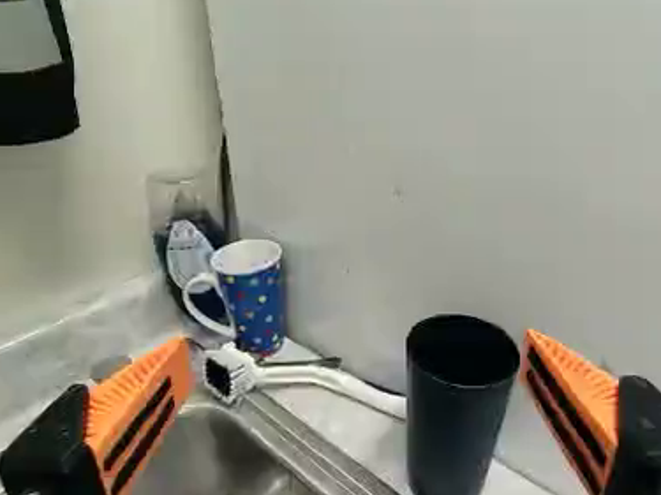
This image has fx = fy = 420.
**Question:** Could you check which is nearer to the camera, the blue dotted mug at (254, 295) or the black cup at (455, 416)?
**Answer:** The black cup.

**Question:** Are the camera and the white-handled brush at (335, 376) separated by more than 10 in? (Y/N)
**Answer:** Y.

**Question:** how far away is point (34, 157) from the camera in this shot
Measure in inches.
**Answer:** Around 18.8 in.

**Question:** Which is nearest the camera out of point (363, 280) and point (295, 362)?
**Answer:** Point (363, 280).

